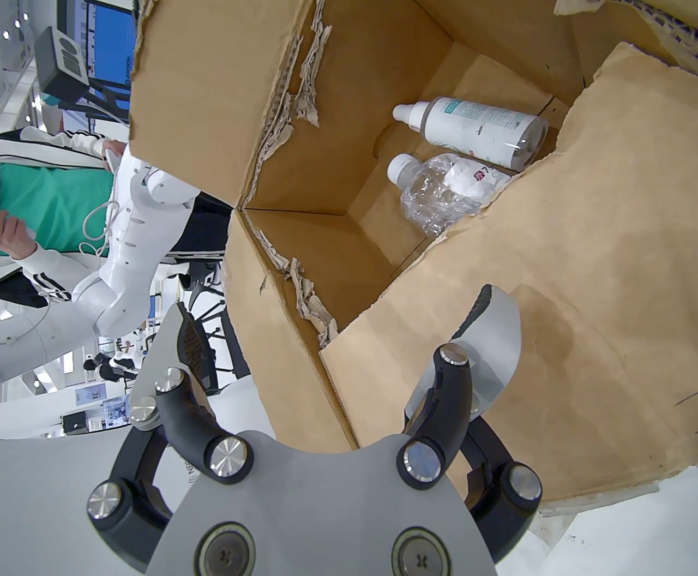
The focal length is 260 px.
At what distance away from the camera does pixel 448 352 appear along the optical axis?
82mm

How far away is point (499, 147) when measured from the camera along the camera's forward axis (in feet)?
0.629

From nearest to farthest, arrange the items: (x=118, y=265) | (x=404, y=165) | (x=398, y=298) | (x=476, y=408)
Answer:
(x=476, y=408) → (x=398, y=298) → (x=404, y=165) → (x=118, y=265)

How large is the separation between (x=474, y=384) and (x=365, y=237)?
294mm

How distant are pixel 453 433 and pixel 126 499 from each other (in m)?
0.083

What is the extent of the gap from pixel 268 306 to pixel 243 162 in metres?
0.141

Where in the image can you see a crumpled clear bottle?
[437, 191]

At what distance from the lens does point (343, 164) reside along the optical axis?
30.6 centimetres

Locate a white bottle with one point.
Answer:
(474, 132)

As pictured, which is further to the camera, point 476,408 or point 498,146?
point 498,146

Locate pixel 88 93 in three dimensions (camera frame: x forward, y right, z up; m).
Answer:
(0.242, -0.246, 0.193)

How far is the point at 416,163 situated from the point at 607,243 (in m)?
0.198

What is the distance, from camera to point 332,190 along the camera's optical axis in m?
0.335

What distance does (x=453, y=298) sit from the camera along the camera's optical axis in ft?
0.404

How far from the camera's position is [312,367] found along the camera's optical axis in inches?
8.26

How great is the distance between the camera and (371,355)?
168 mm

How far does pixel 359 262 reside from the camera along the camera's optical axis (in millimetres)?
326

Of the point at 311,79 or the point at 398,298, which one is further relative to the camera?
the point at 311,79

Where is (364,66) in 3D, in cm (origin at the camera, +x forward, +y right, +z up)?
(22.1, 2.7, 19.2)
